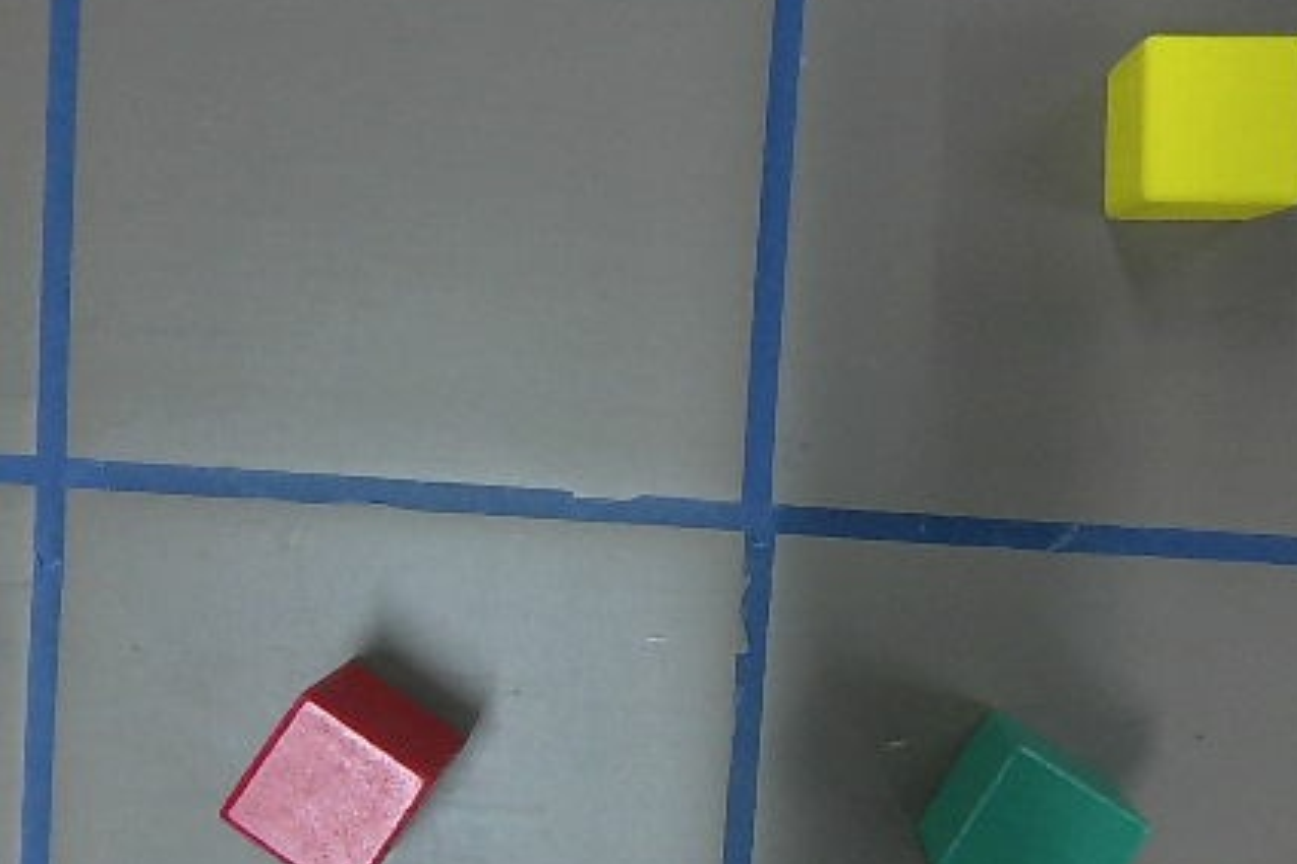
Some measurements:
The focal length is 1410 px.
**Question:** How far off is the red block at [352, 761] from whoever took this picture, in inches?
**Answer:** 16.9

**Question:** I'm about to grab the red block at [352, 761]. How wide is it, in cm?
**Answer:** 4.9

